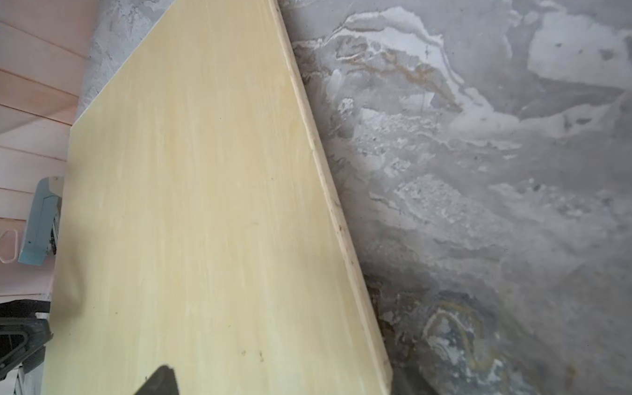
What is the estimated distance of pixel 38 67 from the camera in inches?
20.41

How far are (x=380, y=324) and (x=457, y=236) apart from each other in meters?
0.048

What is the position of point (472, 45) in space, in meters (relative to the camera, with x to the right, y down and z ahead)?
(0.063, -0.057, 0.135)

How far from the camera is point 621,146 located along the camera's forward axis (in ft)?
0.343

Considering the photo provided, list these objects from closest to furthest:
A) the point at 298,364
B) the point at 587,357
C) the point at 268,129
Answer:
the point at 587,357 < the point at 298,364 < the point at 268,129

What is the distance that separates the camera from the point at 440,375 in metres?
0.124

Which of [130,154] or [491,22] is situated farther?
[130,154]

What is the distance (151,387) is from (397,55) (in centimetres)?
15.7

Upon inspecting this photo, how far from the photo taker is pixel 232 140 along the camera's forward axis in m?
0.185

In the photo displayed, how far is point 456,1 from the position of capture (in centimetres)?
14.2

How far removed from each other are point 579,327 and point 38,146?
75.1 cm

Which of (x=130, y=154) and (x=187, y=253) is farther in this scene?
(x=130, y=154)

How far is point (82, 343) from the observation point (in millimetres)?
241

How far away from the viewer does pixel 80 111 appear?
1.738 ft

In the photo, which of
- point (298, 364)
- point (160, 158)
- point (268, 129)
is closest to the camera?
point (298, 364)

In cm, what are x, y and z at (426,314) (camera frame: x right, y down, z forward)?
(4.3, 4.4, 13.0)

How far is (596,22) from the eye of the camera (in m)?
0.113

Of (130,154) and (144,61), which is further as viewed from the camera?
(144,61)

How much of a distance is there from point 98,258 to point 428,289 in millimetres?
269

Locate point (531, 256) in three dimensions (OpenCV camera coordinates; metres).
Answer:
(0.072, 0.019, 0.113)

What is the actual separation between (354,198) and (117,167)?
0.234 meters

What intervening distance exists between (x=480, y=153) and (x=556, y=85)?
30 millimetres

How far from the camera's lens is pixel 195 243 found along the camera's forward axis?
0.605 feet
